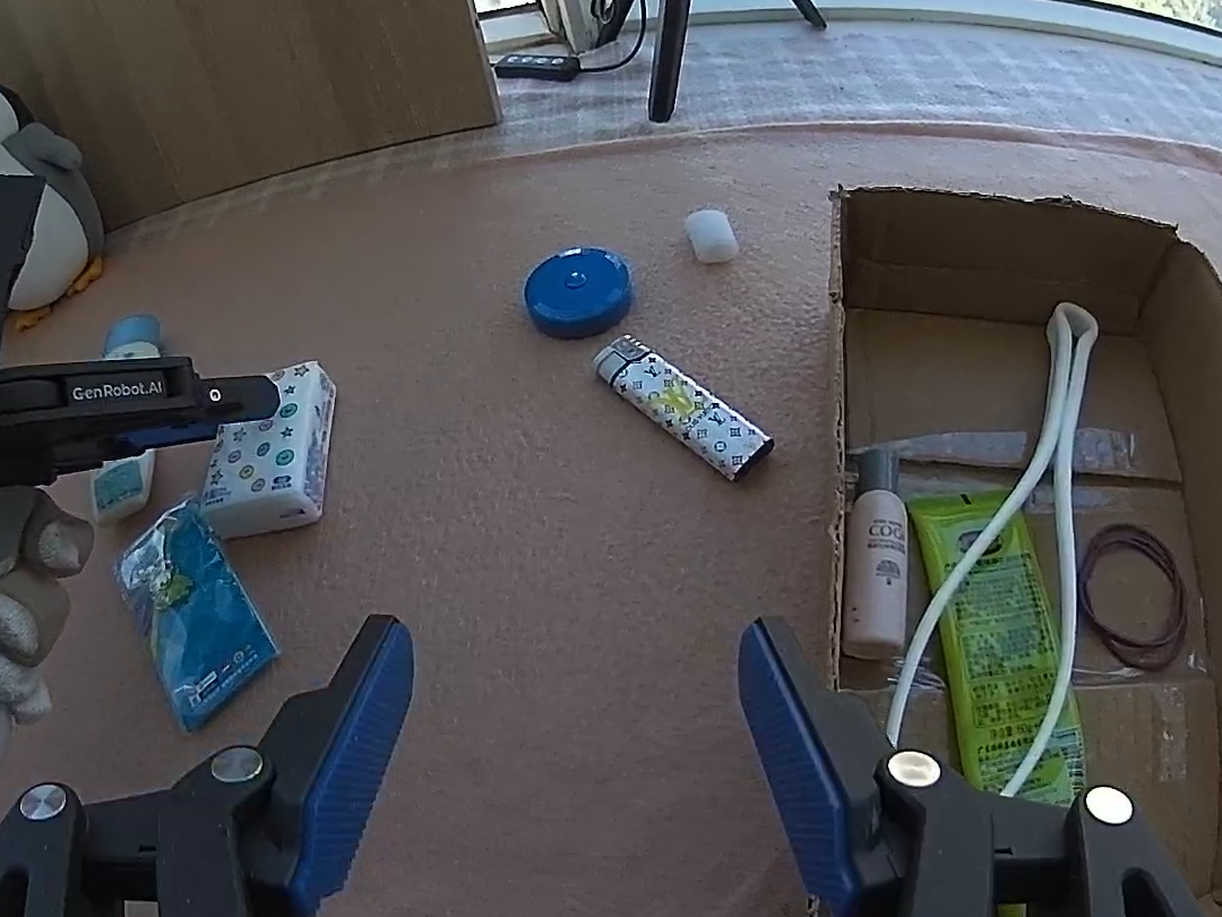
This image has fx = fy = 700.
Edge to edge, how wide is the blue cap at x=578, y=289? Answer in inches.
2.0 inches
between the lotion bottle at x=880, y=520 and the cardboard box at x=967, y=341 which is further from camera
The cardboard box
